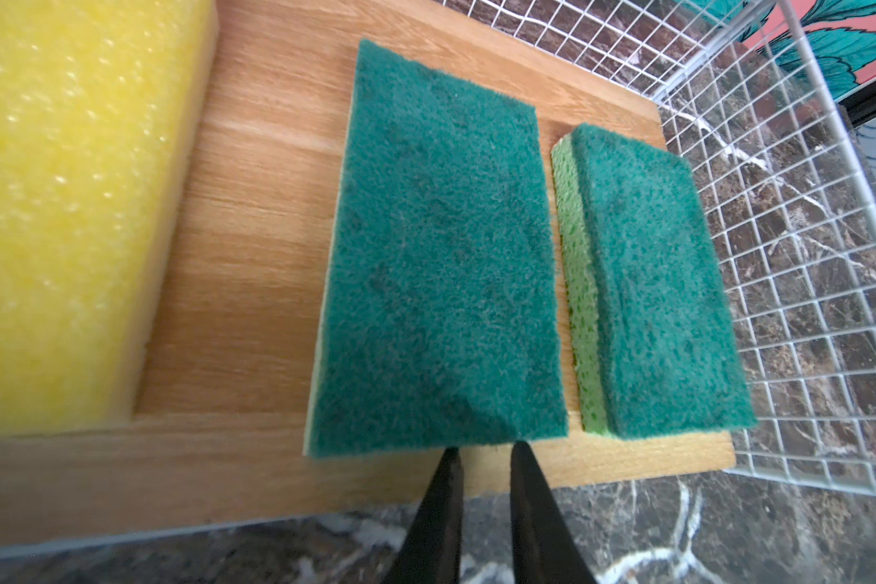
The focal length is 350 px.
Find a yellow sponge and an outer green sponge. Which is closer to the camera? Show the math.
Yellow sponge: pixel (73, 174), depth ≈ 7.4 cm
Outer green sponge: pixel (655, 293), depth ≈ 13.6 cm
Depths: 7.4 < 13.6
Closer to the camera: yellow sponge
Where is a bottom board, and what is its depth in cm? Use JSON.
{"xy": [252, 229], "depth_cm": 10.3}
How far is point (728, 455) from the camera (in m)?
0.15
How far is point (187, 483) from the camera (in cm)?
8.2
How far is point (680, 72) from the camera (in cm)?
20.9
